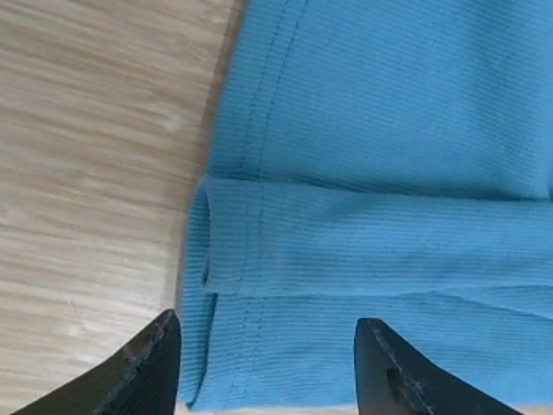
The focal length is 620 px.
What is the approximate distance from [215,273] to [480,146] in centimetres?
10.2

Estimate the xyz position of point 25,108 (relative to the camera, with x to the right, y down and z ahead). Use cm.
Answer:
(-7.0, -2.7, 17.6)

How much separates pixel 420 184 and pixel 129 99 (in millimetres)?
99

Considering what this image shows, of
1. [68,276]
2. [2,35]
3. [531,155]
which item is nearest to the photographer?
[2,35]

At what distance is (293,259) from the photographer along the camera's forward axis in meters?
0.187

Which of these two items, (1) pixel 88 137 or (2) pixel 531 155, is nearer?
(1) pixel 88 137

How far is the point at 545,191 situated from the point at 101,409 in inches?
7.17

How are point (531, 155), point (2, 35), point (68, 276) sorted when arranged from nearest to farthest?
point (2, 35) → point (68, 276) → point (531, 155)

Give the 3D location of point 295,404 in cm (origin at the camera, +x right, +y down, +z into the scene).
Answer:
(0.7, 7.0, 21.4)

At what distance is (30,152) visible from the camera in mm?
179

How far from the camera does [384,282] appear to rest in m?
0.200

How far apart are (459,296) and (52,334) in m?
0.139

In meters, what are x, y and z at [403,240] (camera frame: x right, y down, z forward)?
(0.041, 0.011, 0.198)

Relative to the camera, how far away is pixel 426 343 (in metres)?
0.220

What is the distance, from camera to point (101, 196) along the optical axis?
18.8 centimetres

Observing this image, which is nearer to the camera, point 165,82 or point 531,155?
point 165,82

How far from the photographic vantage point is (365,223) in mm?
193

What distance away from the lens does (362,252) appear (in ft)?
0.638

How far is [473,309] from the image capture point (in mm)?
221

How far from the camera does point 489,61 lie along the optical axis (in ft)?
0.670

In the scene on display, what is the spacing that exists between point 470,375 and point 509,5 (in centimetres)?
13.1

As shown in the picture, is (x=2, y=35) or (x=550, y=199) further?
(x=550, y=199)
